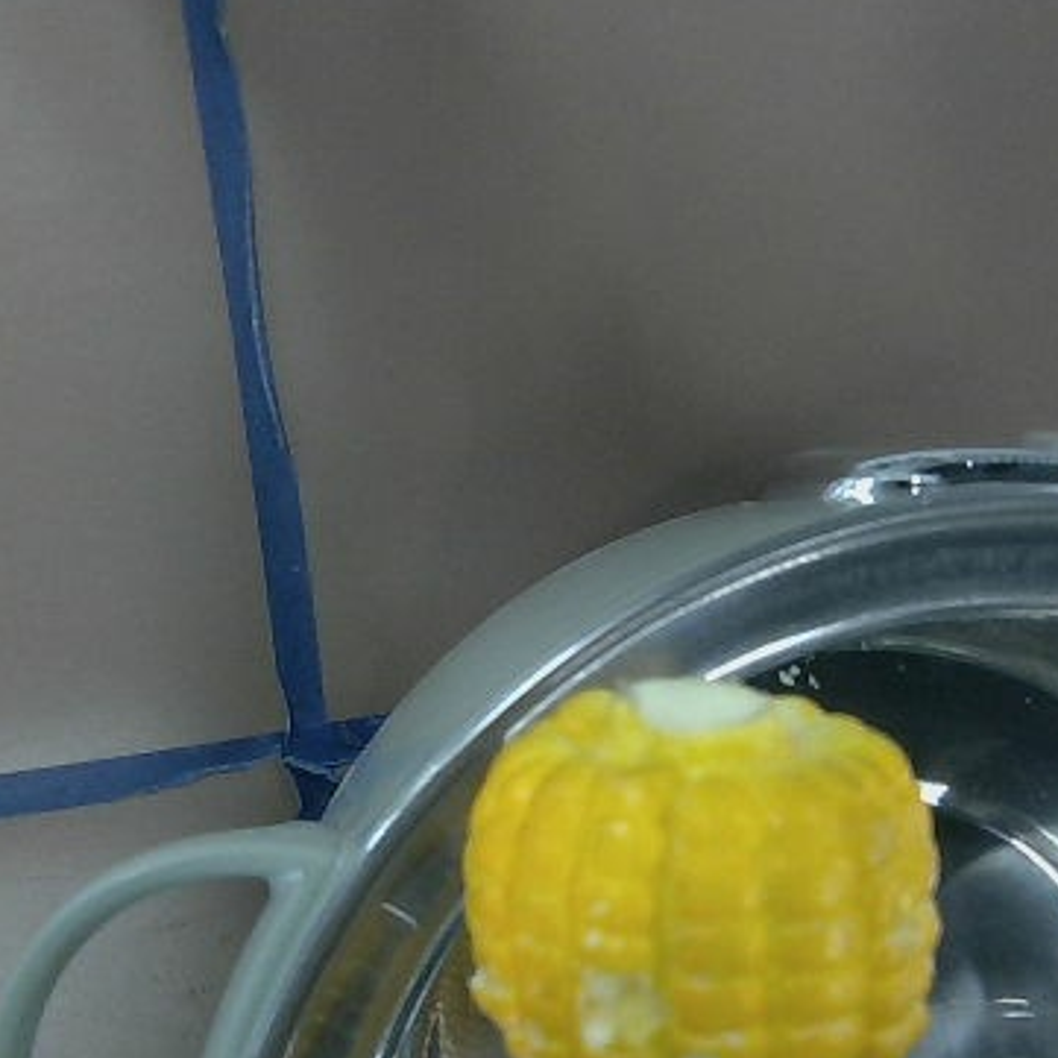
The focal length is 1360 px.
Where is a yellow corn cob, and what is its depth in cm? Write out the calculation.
Location: (701, 860)
Edge pixels: (479, 1000), (924, 1000)
Size in pixels = 924 - 479 = 445 px
Real size ~ 4.3 cm
Distance = focal length * real size / size in pixels = 1360 * 4.3 / 445 = 13.1 cm
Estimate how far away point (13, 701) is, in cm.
30.7
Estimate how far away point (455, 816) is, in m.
0.184
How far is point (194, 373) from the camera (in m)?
0.311
